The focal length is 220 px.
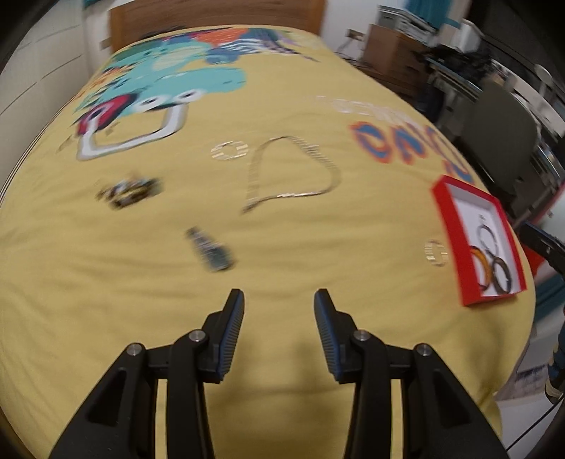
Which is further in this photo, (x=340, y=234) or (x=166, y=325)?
(x=340, y=234)

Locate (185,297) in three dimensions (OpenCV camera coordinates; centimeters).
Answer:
(-8.5, 5.3, 17.8)

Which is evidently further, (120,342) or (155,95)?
(155,95)

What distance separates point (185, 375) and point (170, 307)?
0.14 metres

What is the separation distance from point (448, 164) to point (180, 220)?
0.52m

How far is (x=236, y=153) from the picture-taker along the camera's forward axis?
0.27 m

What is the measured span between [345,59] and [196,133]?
166.3 centimetres

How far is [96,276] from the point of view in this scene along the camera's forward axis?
0.17 metres

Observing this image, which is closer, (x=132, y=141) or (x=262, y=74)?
(x=132, y=141)

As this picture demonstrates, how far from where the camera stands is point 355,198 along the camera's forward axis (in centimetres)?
25.1

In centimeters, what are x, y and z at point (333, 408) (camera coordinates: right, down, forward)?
(4.6, 14.7, 14.0)

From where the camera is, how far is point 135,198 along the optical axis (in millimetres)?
217

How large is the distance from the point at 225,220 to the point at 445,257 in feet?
0.94

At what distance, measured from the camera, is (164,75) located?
0.47 metres

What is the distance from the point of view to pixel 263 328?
172 mm

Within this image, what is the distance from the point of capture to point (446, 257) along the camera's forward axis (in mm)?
232

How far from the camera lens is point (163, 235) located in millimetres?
203
